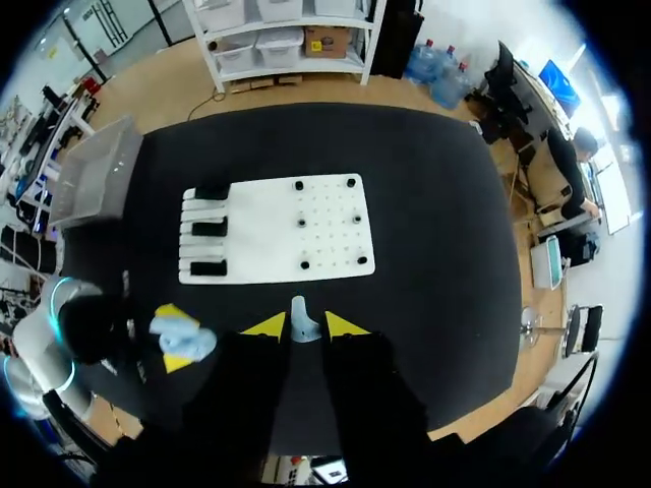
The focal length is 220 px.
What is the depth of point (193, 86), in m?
1.380
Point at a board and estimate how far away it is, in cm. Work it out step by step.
Position in the image: (270, 239)
Edge pixels: (269, 179), (277, 283)
Size in pixels = √((277 − 269)² + (283 − 179)²) = 104 px
Real size ≈ 15.7 cm
Distance = focal length × real size / size in pixels = 220 × 15.7 / 104 = 33.2 cm
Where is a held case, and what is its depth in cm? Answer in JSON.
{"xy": [182, 333], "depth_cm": 13.3}
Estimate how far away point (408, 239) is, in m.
0.313
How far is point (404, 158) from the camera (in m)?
0.346
